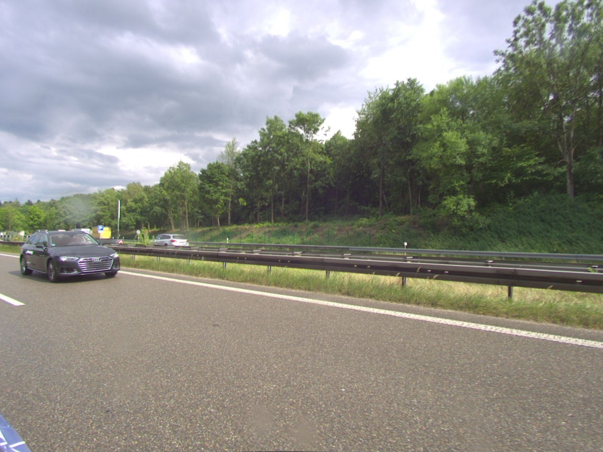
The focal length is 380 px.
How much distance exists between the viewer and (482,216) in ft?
106

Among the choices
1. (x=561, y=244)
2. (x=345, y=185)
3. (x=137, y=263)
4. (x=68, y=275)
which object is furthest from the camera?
(x=345, y=185)

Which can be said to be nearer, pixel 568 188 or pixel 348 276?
pixel 348 276

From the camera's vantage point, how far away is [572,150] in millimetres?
30389

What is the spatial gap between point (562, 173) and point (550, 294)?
30.6 m

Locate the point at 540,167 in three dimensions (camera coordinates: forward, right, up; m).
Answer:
(32.19, 19.82, 4.74)

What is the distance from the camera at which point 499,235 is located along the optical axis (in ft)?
98.8

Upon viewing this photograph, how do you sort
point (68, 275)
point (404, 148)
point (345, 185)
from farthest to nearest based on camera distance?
1. point (345, 185)
2. point (404, 148)
3. point (68, 275)

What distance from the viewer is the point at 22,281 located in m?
10.9

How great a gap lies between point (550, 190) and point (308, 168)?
32241mm

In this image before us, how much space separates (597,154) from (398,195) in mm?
21586

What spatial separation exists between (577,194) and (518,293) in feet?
103

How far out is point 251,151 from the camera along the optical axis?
62.9 m

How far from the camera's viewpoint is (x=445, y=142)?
3032 centimetres

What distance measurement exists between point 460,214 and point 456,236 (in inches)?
115

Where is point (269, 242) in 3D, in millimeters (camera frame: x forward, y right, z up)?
(45548, -3905, -1925)

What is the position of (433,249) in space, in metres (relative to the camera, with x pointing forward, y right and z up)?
(31.58, 10.89, -1.91)

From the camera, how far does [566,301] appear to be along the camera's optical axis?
6.62 meters

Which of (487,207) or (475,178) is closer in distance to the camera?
(475,178)

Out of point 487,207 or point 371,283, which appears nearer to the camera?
point 371,283

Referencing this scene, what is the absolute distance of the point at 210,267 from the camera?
11.6 metres

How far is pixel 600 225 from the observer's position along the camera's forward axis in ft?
87.3

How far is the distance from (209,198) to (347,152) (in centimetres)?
2314
